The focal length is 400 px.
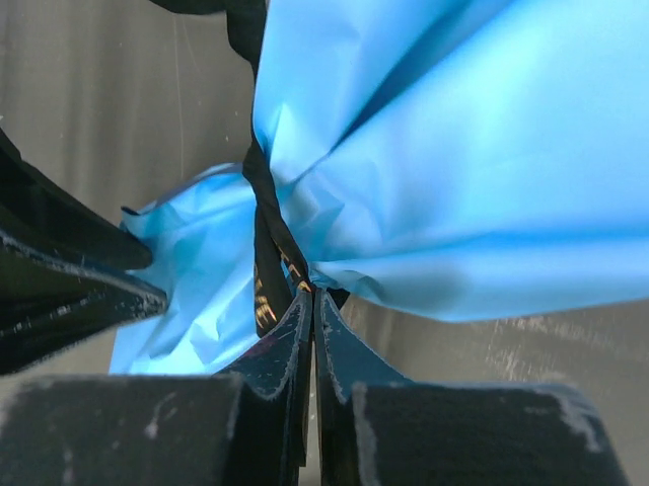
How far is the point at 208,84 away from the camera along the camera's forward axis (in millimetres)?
255

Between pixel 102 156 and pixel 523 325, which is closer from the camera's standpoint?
pixel 523 325

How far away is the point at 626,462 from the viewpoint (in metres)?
0.198

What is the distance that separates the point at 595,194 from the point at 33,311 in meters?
0.251

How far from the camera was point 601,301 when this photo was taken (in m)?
0.193

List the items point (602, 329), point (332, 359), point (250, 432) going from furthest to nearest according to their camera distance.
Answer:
point (602, 329), point (332, 359), point (250, 432)

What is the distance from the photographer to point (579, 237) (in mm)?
179

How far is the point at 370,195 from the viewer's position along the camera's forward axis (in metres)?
0.184

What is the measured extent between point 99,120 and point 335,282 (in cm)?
22.2

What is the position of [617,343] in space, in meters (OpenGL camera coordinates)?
(0.146, -0.049, -0.196)

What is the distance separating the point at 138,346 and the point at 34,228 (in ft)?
0.261

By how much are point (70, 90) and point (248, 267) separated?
216 millimetres

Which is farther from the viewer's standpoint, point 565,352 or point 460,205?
point 565,352

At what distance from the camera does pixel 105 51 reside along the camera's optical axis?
27.6cm

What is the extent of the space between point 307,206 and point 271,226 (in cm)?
3.1

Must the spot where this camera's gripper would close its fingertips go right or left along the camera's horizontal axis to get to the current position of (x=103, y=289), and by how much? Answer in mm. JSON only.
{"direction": "left", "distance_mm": 98}

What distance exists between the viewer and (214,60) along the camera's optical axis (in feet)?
0.830

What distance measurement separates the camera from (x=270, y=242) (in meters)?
0.160

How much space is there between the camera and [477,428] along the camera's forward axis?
31 millimetres

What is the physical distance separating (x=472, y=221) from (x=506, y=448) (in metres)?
0.163

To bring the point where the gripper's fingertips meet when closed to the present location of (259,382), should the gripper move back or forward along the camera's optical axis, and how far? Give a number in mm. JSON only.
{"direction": "back", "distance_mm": 79}

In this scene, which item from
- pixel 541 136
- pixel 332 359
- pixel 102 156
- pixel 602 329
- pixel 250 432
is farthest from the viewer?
pixel 102 156

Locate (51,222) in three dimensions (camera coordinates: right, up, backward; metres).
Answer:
(-0.139, 0.012, -0.200)

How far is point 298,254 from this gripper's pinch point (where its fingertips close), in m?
0.019

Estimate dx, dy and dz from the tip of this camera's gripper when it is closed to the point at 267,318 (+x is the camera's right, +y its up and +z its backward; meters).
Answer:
(-0.018, -0.007, 0.000)

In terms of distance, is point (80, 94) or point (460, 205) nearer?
point (460, 205)

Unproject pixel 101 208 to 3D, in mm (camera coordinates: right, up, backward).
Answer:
(-160, 28, -283)
